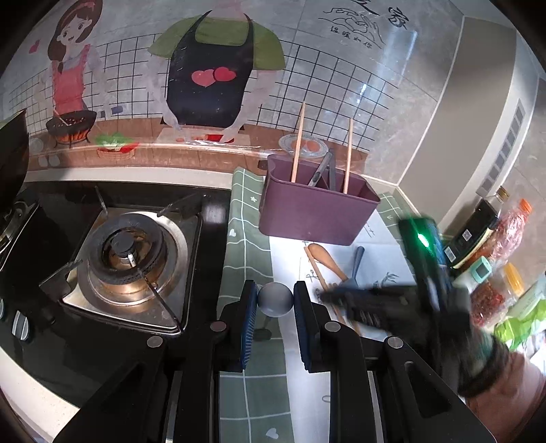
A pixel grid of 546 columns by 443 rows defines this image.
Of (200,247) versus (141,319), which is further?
(200,247)

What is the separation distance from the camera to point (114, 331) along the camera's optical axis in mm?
172

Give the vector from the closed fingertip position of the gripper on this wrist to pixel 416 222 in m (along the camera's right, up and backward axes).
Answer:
(0.118, 0.042, -0.013)

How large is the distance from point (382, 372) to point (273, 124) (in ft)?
1.45

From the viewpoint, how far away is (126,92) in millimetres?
286

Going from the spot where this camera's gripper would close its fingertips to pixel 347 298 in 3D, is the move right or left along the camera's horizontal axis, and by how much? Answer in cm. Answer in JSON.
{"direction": "right", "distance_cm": 7.8}

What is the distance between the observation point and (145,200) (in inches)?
13.07

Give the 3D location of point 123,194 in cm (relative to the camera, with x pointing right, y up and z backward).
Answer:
(-29.4, 7.0, -32.8)

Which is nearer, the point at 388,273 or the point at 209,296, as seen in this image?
the point at 209,296

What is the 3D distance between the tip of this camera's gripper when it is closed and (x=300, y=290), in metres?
0.03

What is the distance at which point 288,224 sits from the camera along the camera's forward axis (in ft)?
1.08

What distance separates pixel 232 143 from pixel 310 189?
23.4 centimetres

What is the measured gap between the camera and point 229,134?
40.6cm

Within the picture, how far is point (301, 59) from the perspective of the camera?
0.984 feet

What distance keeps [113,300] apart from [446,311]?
1.132 feet

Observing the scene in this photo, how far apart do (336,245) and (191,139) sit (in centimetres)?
37.0

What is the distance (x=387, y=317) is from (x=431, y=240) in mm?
72

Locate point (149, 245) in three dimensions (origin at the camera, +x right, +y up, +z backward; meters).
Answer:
(-0.162, -0.020, -0.240)

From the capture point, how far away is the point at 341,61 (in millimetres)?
301

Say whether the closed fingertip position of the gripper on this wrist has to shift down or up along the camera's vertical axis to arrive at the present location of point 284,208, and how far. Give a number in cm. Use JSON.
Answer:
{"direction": "up", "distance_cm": 6.7}

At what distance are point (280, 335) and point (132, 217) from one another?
26.1 centimetres

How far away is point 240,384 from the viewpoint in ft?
0.56

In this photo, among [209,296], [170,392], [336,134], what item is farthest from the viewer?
[336,134]

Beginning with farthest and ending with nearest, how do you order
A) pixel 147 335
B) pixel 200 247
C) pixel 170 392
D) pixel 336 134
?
pixel 336 134, pixel 200 247, pixel 147 335, pixel 170 392

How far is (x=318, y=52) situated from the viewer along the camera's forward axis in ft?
0.95

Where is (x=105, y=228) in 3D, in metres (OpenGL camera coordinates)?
(-0.242, 0.003, -0.232)

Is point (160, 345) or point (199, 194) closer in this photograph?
point (160, 345)
